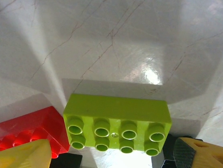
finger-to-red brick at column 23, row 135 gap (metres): 0.063
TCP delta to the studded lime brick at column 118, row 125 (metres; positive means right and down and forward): +0.003, -0.011, +0.007
